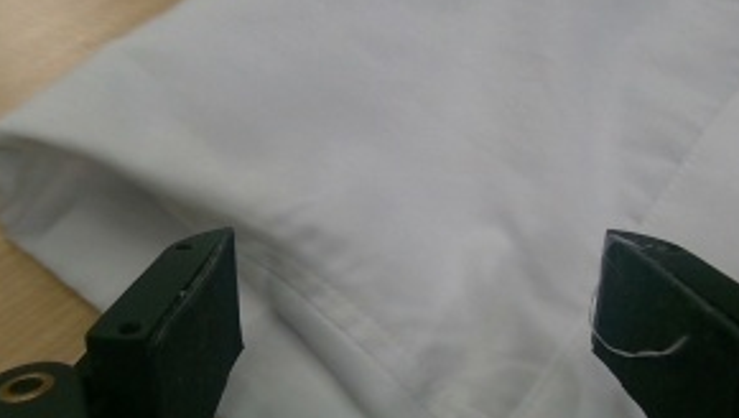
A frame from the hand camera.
1. Estimate the camera's range to pixel (243, 233). Use metres.
0.103 m
2. What's the distance to pixel (330, 299) from the camera position (metres)?
0.099 m
3. Work out whether pixel (493, 128) or pixel (495, 228) is the more distant one.
Pixel (493, 128)
4. I want to know how far pixel (462, 156) is from the camera. Use metres.
0.127 m
5. Please tell me the depth of pixel (256, 299) as seen from the camera. Use metres.
0.103 m
6. what is distance of pixel (472, 396) to the camera
Use metres.
0.091 m
7. How far would I have to move to get from pixel (472, 396) to pixel (493, 128) in a straight line (metres)?
0.075 m
